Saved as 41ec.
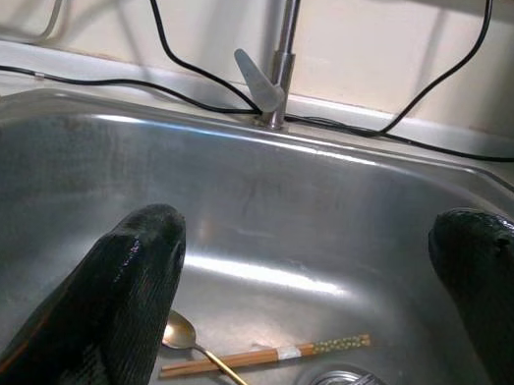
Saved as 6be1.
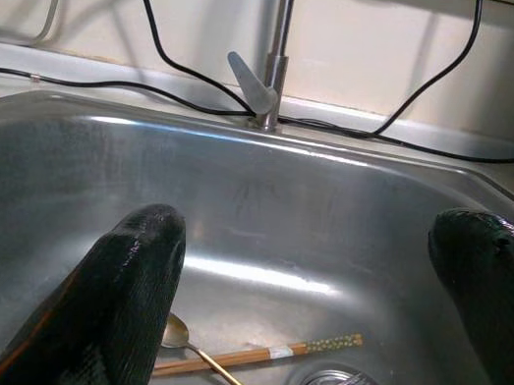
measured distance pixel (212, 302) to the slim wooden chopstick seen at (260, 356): 9.1 cm
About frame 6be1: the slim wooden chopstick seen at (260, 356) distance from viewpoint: 40.7 cm
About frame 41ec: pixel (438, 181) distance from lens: 43.0 cm
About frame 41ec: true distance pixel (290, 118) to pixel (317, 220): 14.6 cm
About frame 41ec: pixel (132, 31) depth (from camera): 52.8 cm
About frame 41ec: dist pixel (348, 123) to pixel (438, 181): 15.8 cm
